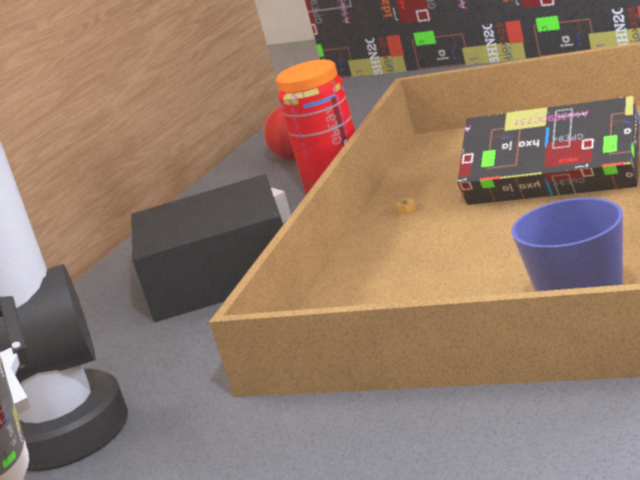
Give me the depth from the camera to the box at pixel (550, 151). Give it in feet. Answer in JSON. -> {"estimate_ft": 4.3}
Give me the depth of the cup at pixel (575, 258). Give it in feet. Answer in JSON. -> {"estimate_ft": 3.3}
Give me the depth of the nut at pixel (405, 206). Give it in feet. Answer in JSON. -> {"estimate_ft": 4.5}
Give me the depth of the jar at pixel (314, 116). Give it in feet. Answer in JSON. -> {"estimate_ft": 4.7}
